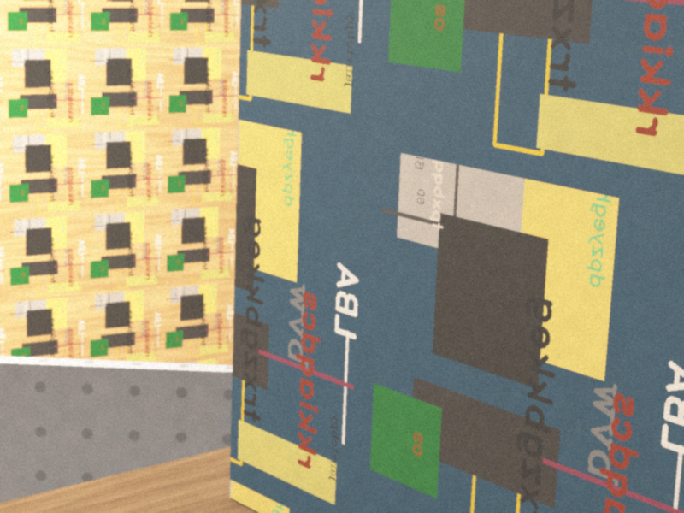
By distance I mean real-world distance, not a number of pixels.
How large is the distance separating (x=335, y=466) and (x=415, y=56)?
127 mm

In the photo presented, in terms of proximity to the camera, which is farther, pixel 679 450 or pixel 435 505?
pixel 435 505

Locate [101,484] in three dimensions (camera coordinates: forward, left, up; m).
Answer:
(0.504, 0.081, -0.076)

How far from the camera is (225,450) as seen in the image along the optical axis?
54.0 centimetres

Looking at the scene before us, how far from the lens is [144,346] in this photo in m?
3.025

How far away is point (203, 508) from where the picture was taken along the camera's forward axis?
48.7 centimetres

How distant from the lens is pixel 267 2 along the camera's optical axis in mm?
450

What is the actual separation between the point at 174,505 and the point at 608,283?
0.187 metres

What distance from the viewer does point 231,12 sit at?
2963 mm

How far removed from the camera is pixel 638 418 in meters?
0.362

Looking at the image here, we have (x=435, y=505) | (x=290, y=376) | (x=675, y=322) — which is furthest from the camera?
(x=290, y=376)

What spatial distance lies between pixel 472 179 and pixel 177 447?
97.8 cm

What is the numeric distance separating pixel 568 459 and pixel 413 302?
2.56 inches

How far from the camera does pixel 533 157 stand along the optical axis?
1.237 ft

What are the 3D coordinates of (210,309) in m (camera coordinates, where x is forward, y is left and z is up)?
(3.081, 0.269, -0.109)

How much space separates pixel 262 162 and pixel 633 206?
141 millimetres

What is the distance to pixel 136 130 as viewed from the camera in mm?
2918

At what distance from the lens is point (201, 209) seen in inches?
119.00

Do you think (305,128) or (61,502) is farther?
(61,502)

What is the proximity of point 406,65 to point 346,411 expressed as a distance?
10.5 cm

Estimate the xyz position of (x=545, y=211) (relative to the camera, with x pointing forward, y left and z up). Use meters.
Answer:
(0.376, -0.051, 0.011)

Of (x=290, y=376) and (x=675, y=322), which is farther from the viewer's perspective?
(x=290, y=376)

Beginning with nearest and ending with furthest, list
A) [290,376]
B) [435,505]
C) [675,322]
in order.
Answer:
1. [675,322]
2. [435,505]
3. [290,376]
